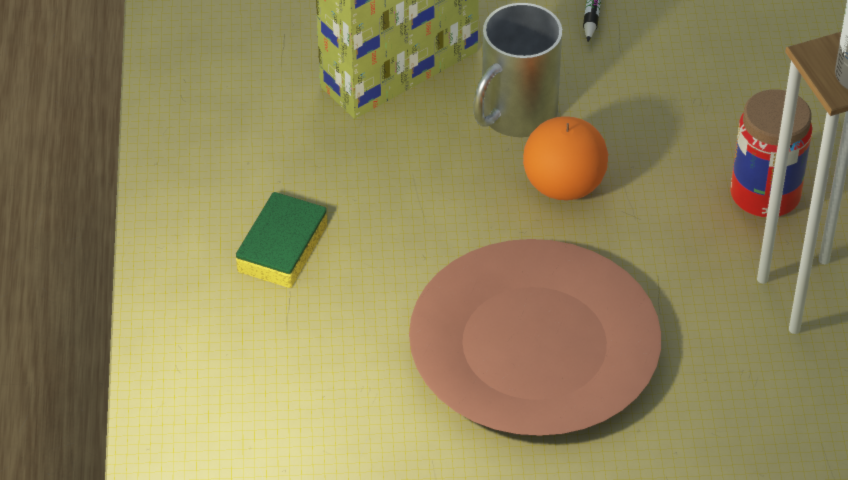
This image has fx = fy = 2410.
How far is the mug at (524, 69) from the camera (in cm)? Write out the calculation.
Physical span ≈ 7.7 cm
Endpoints: (482, 67), (559, 72)
Span in the image = √((559 − 482)² + (72 − 67)²) = 77 px
Distance from the camera = focal length × physical span / span in the image = 2410 × 7.7 / 77 = 241.0 cm
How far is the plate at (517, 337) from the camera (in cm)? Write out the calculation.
Physical span ≈ 23.6 cm
Endpoints: (409, 337), (660, 337)
Span in the image = 660 − 409 = 251 px
Distance from the camera = focal length × physical span / span in the image = 2410 × 23.6 / 251 = 226.6 cm
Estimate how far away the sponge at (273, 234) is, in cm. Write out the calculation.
Physical span ≈ 6.3 cm
Endpoints: (254, 223), (309, 255)
Span in the image = √((309 − 254)² + (255 − 223)²) = 64 px
Distance from the camera = focal length × physical span / span in the image = 2410 × 6.3 / 64 = 237.2 cm
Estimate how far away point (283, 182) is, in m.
2.425
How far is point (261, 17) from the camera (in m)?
2.584
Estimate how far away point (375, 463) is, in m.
2.196
